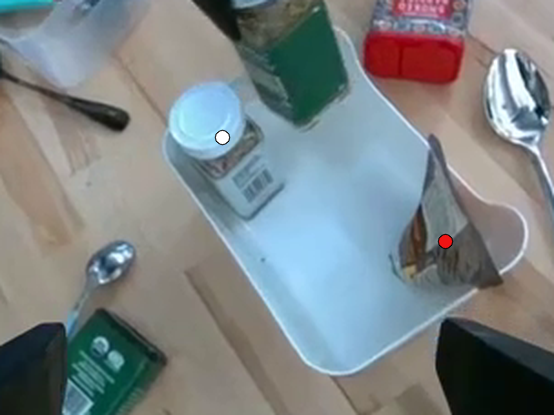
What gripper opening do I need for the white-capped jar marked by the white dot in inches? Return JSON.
{"answer_in": 1.6}
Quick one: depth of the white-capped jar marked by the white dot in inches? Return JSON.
{"answer_in": 13.2}
